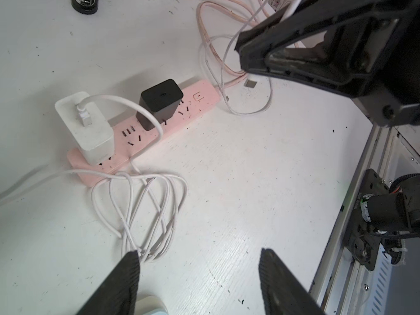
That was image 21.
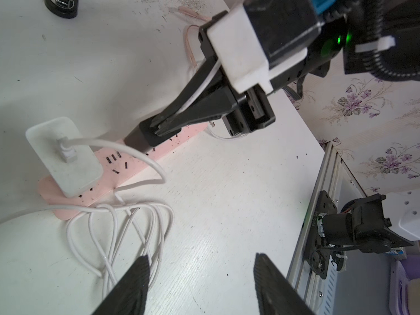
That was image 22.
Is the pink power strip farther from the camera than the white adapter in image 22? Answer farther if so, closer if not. Farther.
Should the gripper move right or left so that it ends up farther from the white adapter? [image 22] Right.
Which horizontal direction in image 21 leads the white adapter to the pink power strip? Right.
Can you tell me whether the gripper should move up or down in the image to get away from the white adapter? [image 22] Down.
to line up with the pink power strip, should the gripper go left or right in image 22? Left.
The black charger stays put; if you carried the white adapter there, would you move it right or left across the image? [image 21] Right.
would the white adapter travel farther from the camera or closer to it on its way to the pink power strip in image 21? Farther.
